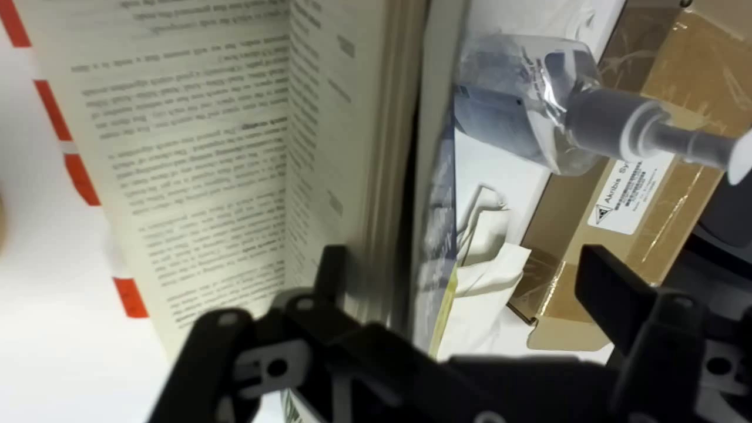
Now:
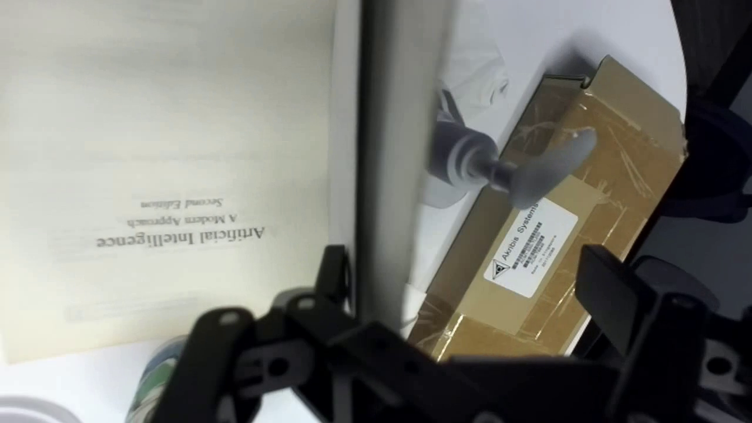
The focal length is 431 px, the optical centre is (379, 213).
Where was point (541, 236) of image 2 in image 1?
[643, 172]
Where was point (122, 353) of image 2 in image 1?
hidden
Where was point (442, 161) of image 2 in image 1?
[612, 137]
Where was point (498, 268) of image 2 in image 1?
[601, 212]
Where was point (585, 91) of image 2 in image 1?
[686, 9]
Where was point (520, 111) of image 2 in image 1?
[605, 41]
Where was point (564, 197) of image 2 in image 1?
hidden
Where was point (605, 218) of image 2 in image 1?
hidden
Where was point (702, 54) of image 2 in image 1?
out of view
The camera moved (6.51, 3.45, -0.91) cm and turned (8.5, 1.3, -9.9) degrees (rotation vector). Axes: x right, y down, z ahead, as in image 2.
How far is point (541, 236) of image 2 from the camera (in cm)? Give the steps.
Same point in image 1: (643, 172)
Lens distortion: small
Without the rotation = (643, 172) rotated by (-8.5, -1.3, 9.9) degrees = (629, 281)
Shift in x = 629 - 541 = 88 px
Pixels from centre = 629 - 379 = 250 px
Depth = (focal length * move right - pixels from centre * move ahead) / shift = (431 * 6.51 - 250 * (-0.91)) / 88 = (2805.81 - (-227.5)) / 88 = 3033.31 / 88 = 34.5 cm
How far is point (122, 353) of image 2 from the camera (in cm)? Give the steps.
Same point in image 1: hidden, so can't triangulate
Estimated depth ≈ 27.4 cm
